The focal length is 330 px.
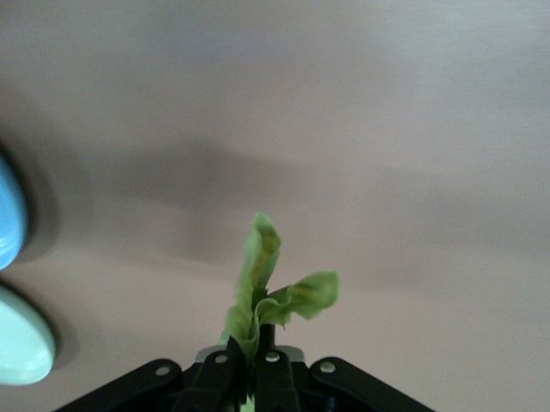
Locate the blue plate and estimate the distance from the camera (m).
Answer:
(9, 219), 0.277 m

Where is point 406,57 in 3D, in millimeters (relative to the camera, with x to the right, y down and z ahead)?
(77, -89, 197)

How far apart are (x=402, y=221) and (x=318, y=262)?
77 mm

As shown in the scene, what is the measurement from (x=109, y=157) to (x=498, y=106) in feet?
0.905

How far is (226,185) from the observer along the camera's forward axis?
0.260 m

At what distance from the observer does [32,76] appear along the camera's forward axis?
0.235 metres

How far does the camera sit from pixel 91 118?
245 mm

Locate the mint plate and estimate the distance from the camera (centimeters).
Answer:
(22,339), 39.2 centimeters

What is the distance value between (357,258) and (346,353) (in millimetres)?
127

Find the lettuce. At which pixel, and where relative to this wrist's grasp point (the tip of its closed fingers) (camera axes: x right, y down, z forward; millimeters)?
(253,279), offset (1, -29, -22)

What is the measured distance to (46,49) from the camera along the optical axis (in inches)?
8.79

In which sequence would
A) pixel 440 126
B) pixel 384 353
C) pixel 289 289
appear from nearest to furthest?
pixel 289 289
pixel 440 126
pixel 384 353

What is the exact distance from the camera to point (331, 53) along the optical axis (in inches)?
7.93

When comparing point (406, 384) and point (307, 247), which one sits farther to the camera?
point (406, 384)

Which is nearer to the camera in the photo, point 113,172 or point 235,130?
point 235,130

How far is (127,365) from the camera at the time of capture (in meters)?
0.416

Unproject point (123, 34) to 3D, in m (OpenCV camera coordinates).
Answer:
(-0.099, -0.111, 0.212)

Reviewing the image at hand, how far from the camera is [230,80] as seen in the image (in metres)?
0.218

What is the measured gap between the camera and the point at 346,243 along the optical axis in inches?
10.75

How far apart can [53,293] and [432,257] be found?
0.385m
